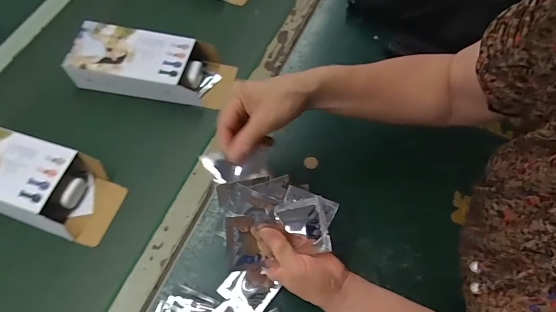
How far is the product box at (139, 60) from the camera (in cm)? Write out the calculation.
Edge pixels: (68, 51), (235, 80)
True span ~ 28.1 cm
Apparent span = sqrt((235 - 68)**2 + (80 - 51)**2) = 169 px
Focal length ~ 340 px
Depth = focal length * true span / apparent span = 340 * 28.1 / 169 = 56.5 cm
